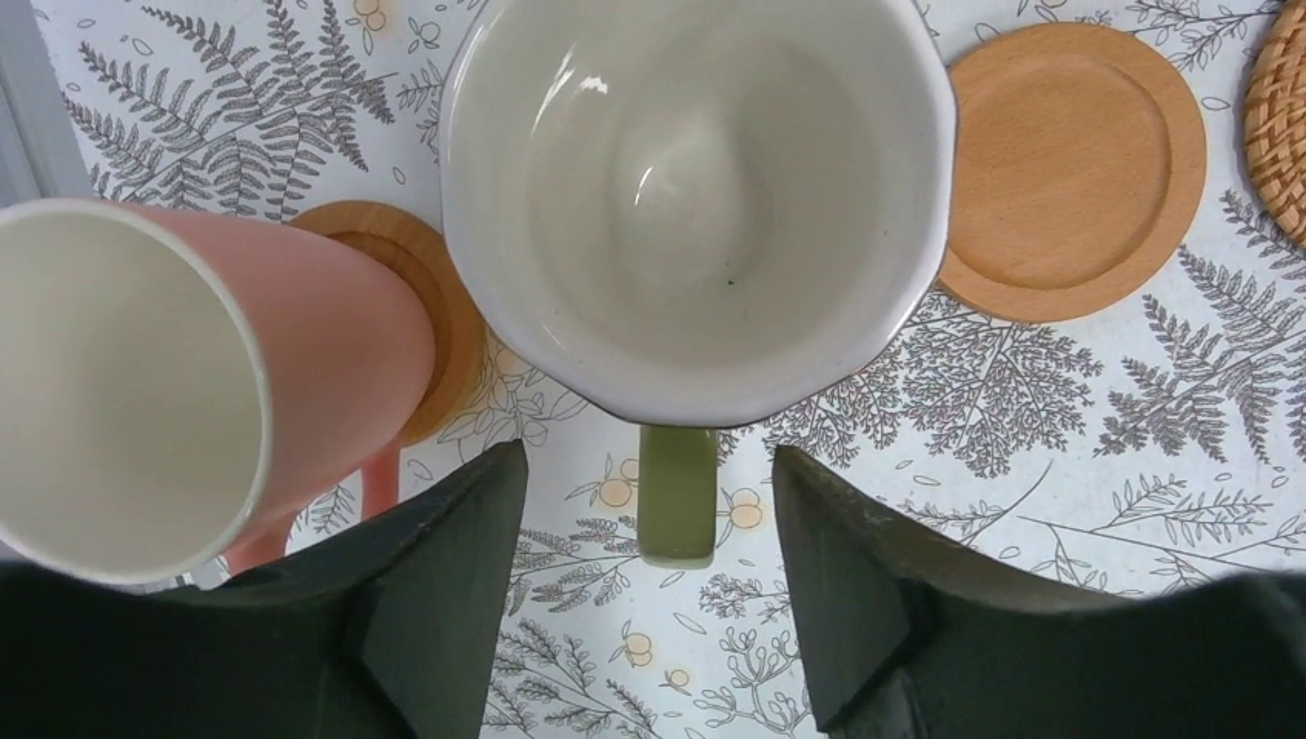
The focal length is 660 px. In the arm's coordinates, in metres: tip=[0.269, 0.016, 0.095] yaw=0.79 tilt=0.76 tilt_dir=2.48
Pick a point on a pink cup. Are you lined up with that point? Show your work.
Pink cup: pixel (219, 345)
Going straight down, the gripper lands at: (646, 460)
Gap right in the picture: about -0.123 m
Gap up in the picture: about 0.023 m
Picture right, in the arm's axes = (cos(yaw), sin(yaw)) = (cos(0.79), sin(0.79)) = (0.704, 0.710)
Picture up, in the arm's axes = (-sin(yaw), cos(yaw)) = (-0.710, 0.704)
Move = gap right * picture right + gap up * picture up = -0.123 * (0.704, 0.710) + 0.023 * (-0.710, 0.704) = (-0.103, -0.071) m
New position = tip + move = (0.269, 0.016) + (-0.103, -0.071) = (0.166, -0.055) m
Distance to move = sqrt((-0.103)^2 + (-0.071)^2) = 0.125 m
Lined up (within 0.02 m)? 0.125 >= 0.02, so no
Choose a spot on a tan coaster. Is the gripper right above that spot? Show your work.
Tan coaster: pixel (1081, 134)
Going straight down, the gripper lands at: (646, 460)
Gap right in the picture: about 0.125 m
Gap up in the picture: about 0.087 m
Picture right, in the arm's axes = (cos(yaw), sin(yaw)) = (cos(0.79), sin(0.79)) = (0.704, 0.710)
Picture up, in the arm's axes = (-sin(yaw), cos(yaw)) = (-0.710, 0.704)
Move = gap right * picture right + gap up * picture up = 0.125 * (0.704, 0.710) + 0.087 * (-0.710, 0.704) = (0.026, 0.150) m
New position = tip + move = (0.269, 0.016) + (0.026, 0.150) = (0.295, 0.166) m
Distance to move = sqrt(0.026^2 + 0.150^2) = 0.152 m
Lined up (within 0.02 m)? 0.152 >= 0.02, so no
